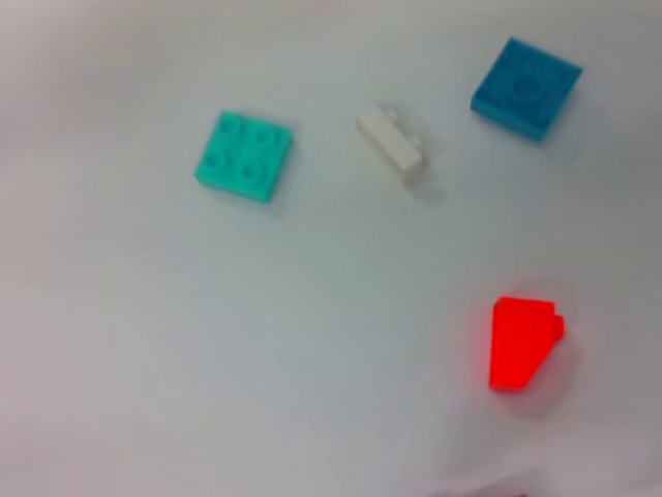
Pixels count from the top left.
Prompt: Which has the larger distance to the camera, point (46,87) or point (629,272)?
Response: point (46,87)

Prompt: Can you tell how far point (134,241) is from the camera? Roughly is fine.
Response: ~0.26 meters

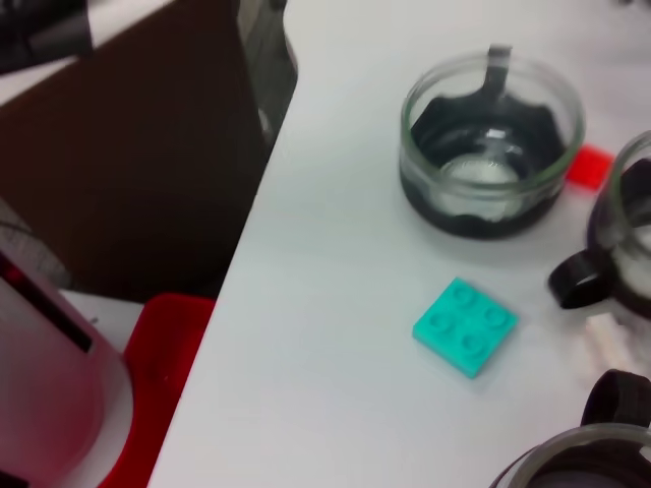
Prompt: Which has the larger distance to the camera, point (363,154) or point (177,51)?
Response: point (177,51)

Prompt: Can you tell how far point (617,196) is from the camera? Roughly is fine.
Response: ~0.23 meters

